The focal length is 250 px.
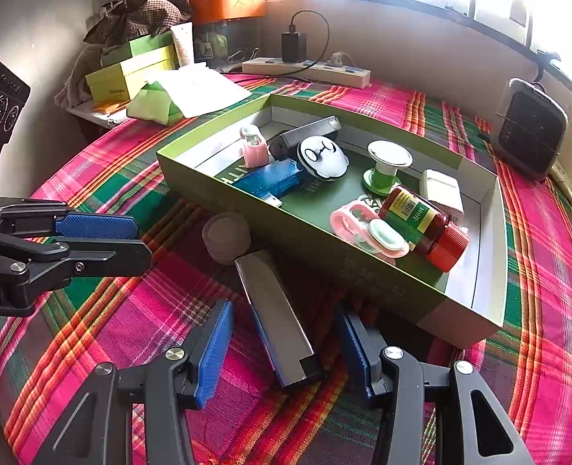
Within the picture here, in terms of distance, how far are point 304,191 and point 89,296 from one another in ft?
0.574

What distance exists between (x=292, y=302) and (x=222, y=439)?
0.078 meters

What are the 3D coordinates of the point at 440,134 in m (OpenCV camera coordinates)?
(0.213, -0.138, 0.278)

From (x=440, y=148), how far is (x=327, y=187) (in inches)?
4.29

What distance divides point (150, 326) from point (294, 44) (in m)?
0.510

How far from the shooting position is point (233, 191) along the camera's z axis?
13.6cm

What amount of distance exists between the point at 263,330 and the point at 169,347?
5.3cm

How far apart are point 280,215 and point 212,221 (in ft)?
0.149

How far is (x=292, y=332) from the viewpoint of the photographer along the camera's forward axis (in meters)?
0.110

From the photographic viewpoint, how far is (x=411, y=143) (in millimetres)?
191

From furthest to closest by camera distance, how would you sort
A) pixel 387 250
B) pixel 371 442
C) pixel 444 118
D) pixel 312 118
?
pixel 444 118
pixel 312 118
pixel 387 250
pixel 371 442

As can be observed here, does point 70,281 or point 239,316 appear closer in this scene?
point 70,281

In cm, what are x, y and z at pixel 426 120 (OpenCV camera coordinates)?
(21.1, -17.1, 30.6)

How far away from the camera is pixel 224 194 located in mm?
144

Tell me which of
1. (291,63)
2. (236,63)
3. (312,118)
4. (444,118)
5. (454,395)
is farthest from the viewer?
(236,63)

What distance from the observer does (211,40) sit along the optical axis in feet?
1.574

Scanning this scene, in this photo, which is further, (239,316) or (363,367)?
(239,316)

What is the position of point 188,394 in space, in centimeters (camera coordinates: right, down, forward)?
(-3.0, 5.0, 6.1)

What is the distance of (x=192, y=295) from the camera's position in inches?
5.20

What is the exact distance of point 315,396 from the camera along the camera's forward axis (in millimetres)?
98

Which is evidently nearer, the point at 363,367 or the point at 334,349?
the point at 363,367

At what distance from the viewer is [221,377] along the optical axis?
103 millimetres

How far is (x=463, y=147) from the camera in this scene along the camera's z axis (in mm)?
260
